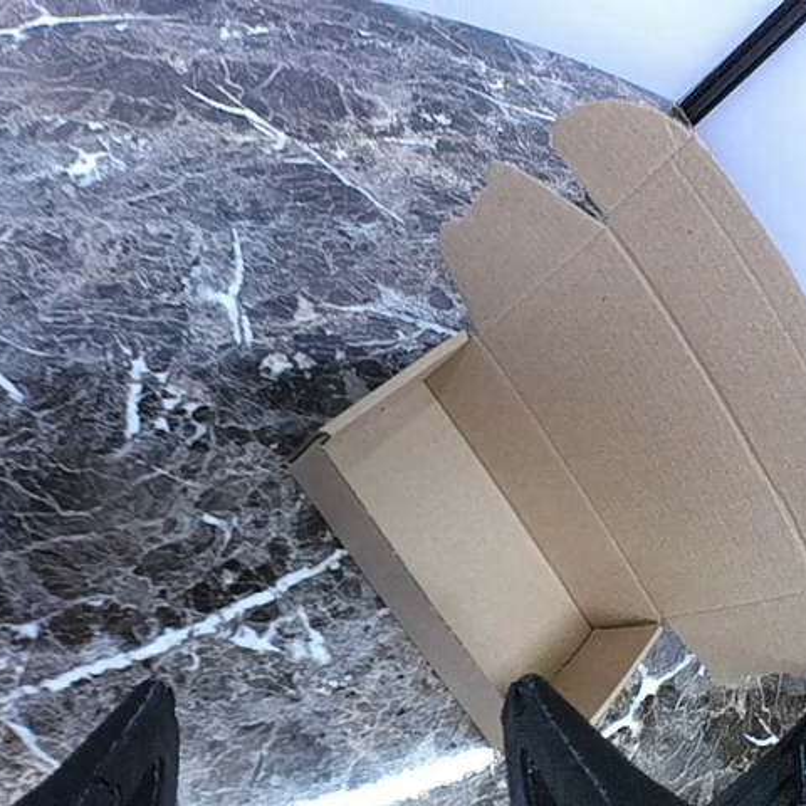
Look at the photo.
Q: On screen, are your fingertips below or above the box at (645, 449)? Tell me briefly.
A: In the shot, the fingertips are below the box at (645, 449).
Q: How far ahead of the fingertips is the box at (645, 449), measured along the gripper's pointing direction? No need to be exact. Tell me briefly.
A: It's 12 centimeters.
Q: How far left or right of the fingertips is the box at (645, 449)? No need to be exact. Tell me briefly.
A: 12 centimeters right, roughly.
